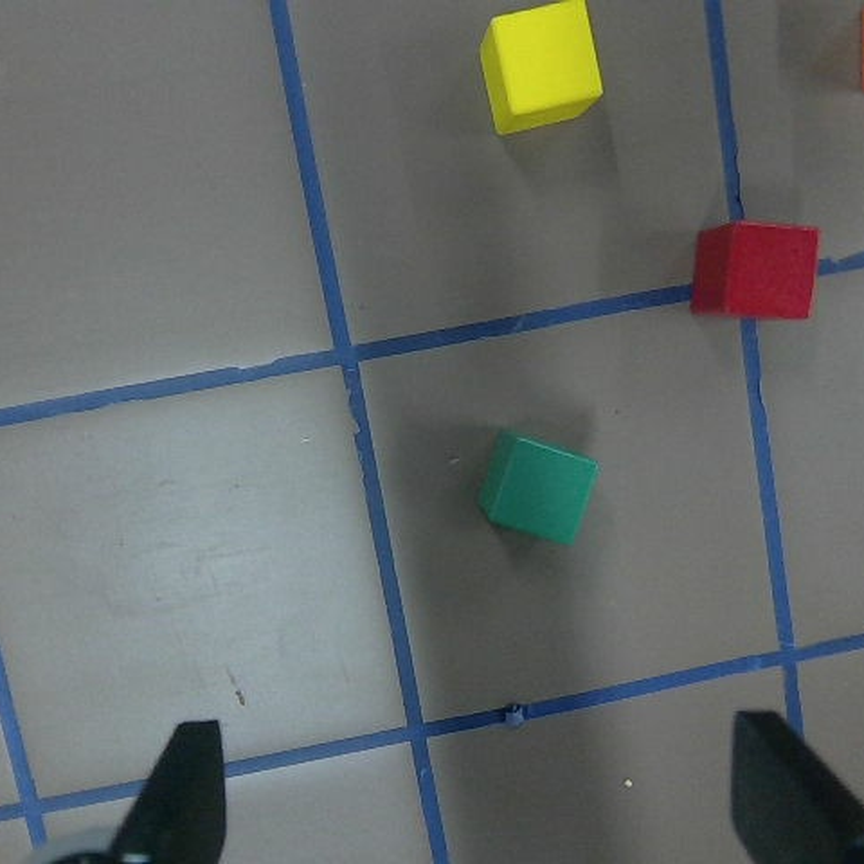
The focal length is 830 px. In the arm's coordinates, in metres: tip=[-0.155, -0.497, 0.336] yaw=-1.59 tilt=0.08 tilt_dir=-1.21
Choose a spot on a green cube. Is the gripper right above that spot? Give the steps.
Green cube: at (539, 485)
Spot straight below the gripper: (392, 483)
Error right in the image: about 0.077 m
Error up in the image: about 0.004 m
Image right, in the arm's axes = (cos(yaw), sin(yaw)) = (cos(-1.59), sin(-1.59)) = (-0.019, -1.000)
Image up, in the arm's axes = (-sin(yaw), cos(yaw)) = (1.000, -0.019)
Move = error right * image right + error up * image up = 0.077 * (-0.019, -1.000) + 0.004 * (1.000, -0.019) = (0.003, -0.077) m
Goal = tip + move = (-0.155, -0.497) + (0.003, -0.077) = (-0.152, -0.574) m
Distance to move = sqrt(0.003^2 + (-0.077)^2) = 0.077 m
Lined up (within 0.02 m)? 0.077 >= 0.02, so no
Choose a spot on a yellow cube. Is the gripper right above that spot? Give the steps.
Yellow cube: at (539, 58)
Spot straight below the gripper: (392, 483)
Error right in the image: about 0.077 m
Error up in the image: about 0.226 m
Image right, in the arm's axes = (cos(yaw), sin(yaw)) = (cos(-1.59), sin(-1.59)) = (-0.019, -1.000)
Image up, in the arm's axes = (-sin(yaw), cos(yaw)) = (1.000, -0.019)
Move = error right * image right + error up * image up = 0.077 * (-0.019, -1.000) + 0.226 * (1.000, -0.019) = (0.225, -0.081) m
Goal = tip + move = (-0.155, -0.497) + (0.225, -0.081) = (0.070, -0.578) m
Distance to move = sqrt(0.225^2 + (-0.081)^2) = 0.239 m
Lined up (within 0.02 m)? 0.239 >= 0.02, so no
